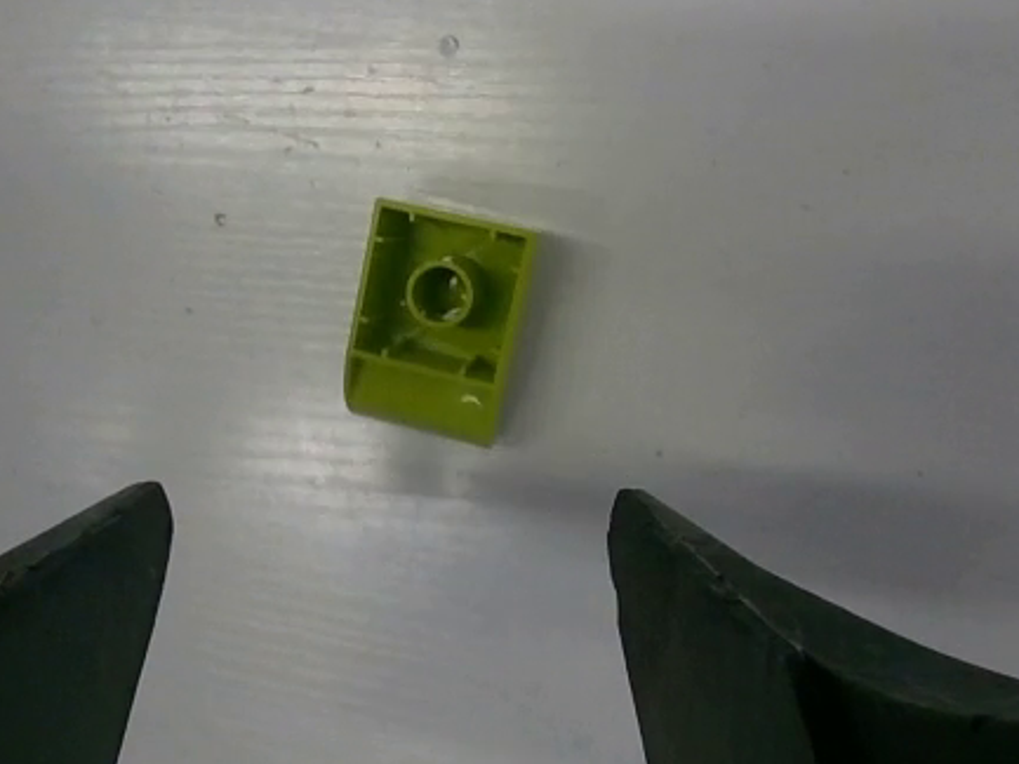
the yellow-green lego at (443, 283) how wide
A: 3 centimeters B: 7 centimeters
A
